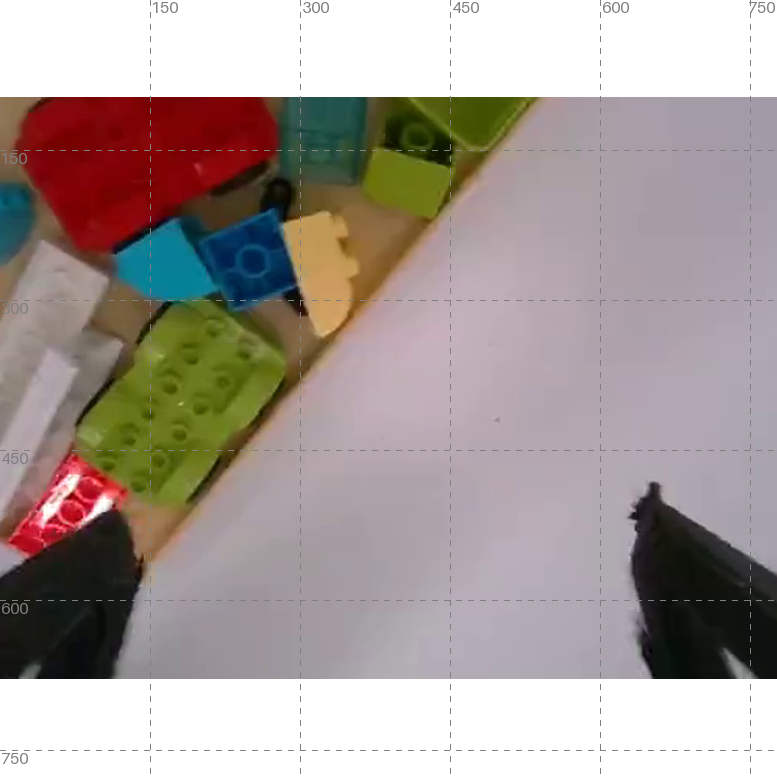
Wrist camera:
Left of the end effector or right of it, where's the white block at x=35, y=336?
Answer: Left
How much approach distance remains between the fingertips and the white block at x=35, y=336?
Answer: 0.162 m
